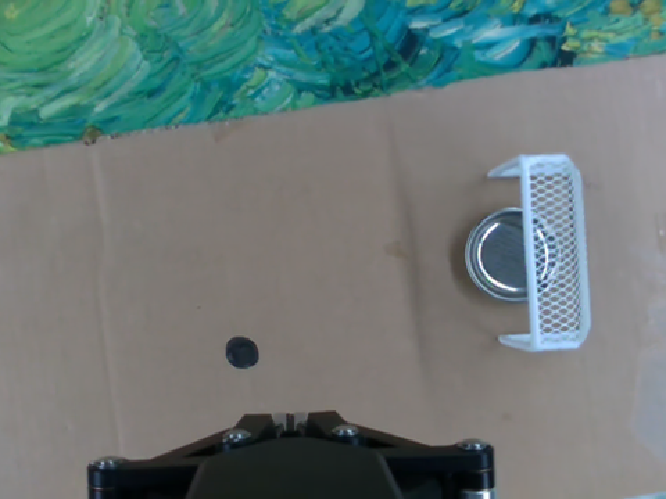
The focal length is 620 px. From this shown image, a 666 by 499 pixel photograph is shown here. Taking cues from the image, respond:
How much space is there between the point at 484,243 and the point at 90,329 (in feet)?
0.836

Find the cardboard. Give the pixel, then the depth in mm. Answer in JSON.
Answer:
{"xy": [194, 237], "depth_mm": 396}

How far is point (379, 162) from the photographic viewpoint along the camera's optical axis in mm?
408

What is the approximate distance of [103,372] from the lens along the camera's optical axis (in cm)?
38.7

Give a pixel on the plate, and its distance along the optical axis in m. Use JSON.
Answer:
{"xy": [507, 257], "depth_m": 0.403}

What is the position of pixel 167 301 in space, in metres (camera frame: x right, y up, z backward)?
(-0.105, -0.033, -0.392)

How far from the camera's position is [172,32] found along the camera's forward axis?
0.408m

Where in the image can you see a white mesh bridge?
[551, 250]

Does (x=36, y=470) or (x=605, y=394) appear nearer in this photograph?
(x=36, y=470)

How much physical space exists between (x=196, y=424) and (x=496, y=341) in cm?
19.7

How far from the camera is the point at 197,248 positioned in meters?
0.396

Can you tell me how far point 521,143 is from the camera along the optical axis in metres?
0.414

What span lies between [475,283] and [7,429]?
12.07 inches

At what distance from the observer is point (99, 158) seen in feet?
1.297

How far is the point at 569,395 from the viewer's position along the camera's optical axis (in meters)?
0.405

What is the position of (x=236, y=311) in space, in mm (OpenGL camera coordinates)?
(-61, -39, -395)

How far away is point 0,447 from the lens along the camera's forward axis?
1.248ft

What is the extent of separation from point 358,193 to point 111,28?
19.4 cm
